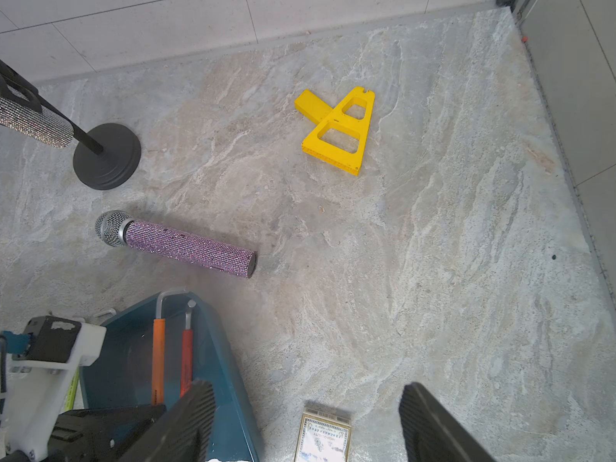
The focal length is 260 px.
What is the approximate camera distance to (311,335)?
0.357 metres

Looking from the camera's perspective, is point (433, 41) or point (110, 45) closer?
point (433, 41)

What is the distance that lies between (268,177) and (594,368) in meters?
0.490

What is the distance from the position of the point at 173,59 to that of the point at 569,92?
68.9 centimetres

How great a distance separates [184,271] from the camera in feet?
1.343

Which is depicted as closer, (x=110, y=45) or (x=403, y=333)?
(x=403, y=333)

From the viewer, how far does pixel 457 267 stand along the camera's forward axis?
0.355m

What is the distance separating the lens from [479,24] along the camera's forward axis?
0.459 meters

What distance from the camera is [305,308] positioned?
1.211 feet

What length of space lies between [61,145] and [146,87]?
0.225 metres

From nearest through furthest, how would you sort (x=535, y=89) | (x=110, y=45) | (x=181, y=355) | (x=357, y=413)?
(x=357, y=413)
(x=181, y=355)
(x=535, y=89)
(x=110, y=45)

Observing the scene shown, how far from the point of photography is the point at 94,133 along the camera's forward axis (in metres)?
0.498

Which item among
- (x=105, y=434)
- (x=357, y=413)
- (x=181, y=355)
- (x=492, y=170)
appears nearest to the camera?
(x=105, y=434)

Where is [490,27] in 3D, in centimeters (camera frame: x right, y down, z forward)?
(30.8, -31.9, 45.4)

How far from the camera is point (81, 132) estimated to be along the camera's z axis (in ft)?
1.398

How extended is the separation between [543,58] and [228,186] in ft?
1.795

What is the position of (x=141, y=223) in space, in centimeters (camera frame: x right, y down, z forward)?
(-26.1, -1.1, 40.8)

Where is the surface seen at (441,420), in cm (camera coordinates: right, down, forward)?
(3.8, 5.0, 7.1)

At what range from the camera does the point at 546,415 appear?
11.42 inches

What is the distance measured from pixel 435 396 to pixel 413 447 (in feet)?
0.957

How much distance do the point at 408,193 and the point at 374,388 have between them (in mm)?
260

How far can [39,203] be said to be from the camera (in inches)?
18.98

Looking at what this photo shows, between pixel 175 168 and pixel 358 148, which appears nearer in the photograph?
pixel 358 148
